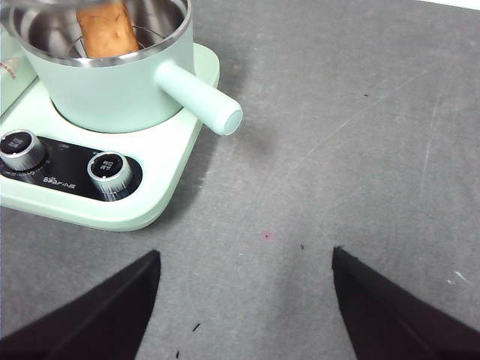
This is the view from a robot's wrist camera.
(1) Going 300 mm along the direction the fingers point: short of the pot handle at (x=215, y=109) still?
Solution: No.
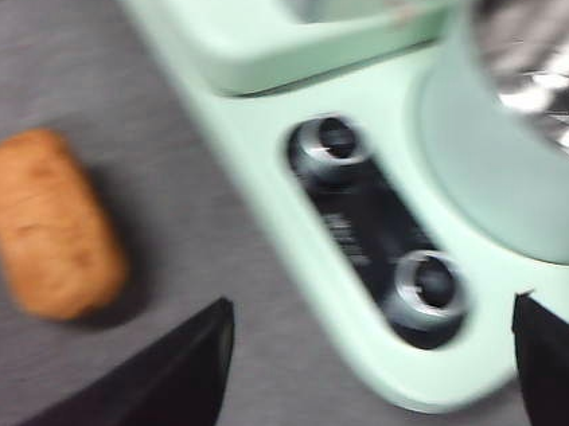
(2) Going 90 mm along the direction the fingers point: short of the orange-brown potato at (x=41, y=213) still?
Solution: Yes.
